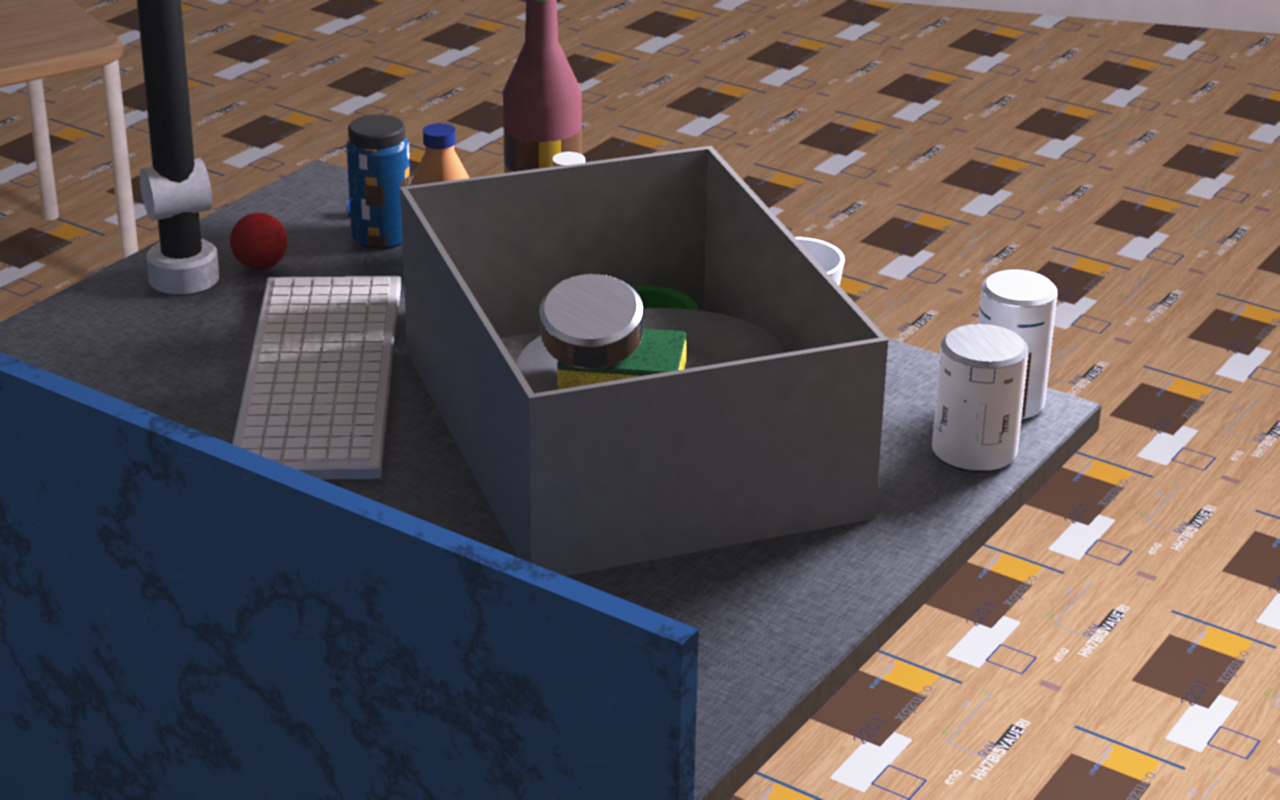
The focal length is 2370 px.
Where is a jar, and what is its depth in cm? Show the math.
Position in the image: (377, 179)
Edge pixels: (376, 114), (381, 249)
Size in pixels = √((381 − 376)² + (249 − 114)²) = 135 px
Physical size ≈ 13.6 cm
Depth = focal length × physical size ÷ size in pixels = 2370 × 13.6 ÷ 135 = 238.8 cm
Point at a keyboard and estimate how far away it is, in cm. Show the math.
Position in the image: (321, 375)
Edge pixels: (249, 366), (390, 381)
Size in pixels = √((390 − 249)² + (381 − 366)²) = 142 px
Physical size ≈ 13.3 cm
Depth = focal length × physical size ÷ size in pixels = 2370 × 13.3 ÷ 142 = 222.0 cm
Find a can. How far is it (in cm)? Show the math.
Position in the image: (979, 397)
Edge pixels: (971, 471), (986, 325)
Size in pixels = √((986 − 971)² + (471 − 325)²) = 147 px
Physical size ≈ 12.6 cm
Depth = focal length × physical size ÷ size in pixels = 2370 × 12.6 ÷ 147 = 203.1 cm
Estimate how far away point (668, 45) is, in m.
5.041
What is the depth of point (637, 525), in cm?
190.3
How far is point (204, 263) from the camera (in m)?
2.307
